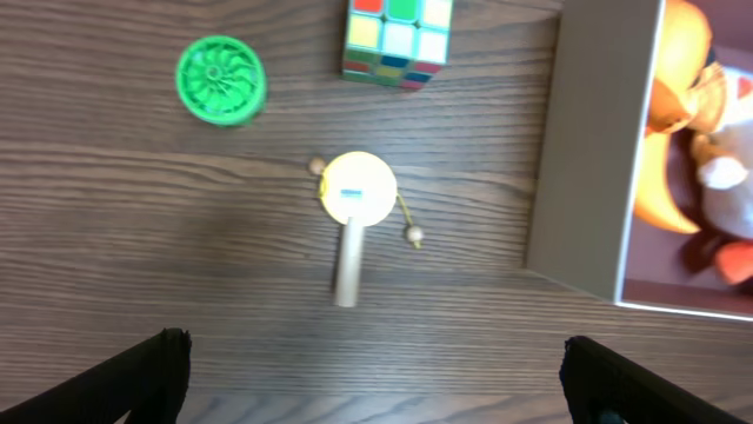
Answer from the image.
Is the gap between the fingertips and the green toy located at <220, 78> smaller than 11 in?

yes

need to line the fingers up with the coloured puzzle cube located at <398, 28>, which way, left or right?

right

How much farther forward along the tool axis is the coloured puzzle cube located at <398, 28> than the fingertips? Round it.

roughly 16 cm

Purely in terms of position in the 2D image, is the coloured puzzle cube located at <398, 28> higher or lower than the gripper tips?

higher

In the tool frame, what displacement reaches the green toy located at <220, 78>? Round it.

9 cm to the left; 4 cm up; 17 cm forward

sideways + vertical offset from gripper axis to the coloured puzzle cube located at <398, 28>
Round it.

1 cm to the right; 7 cm up

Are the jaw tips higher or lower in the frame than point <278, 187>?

lower

